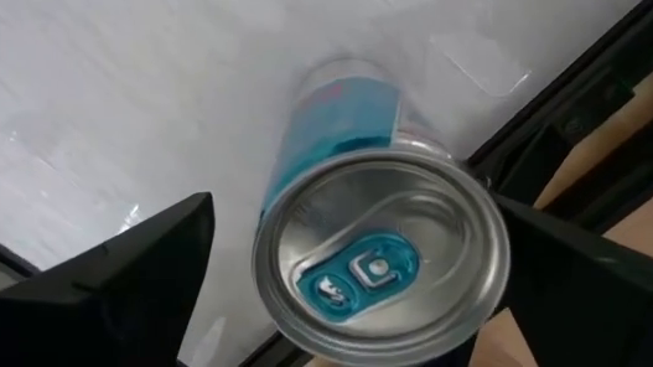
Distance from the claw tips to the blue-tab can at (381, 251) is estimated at 2.2 centimetres.
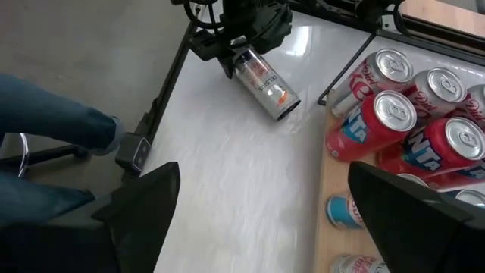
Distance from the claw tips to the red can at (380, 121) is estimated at 22.8 centimetres.
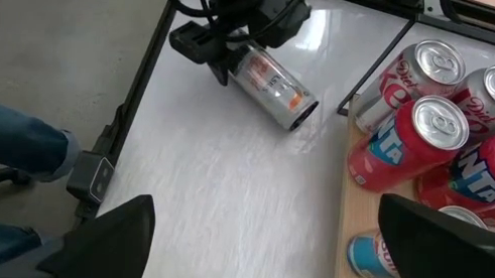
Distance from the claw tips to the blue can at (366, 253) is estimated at 24.3 centimetres.
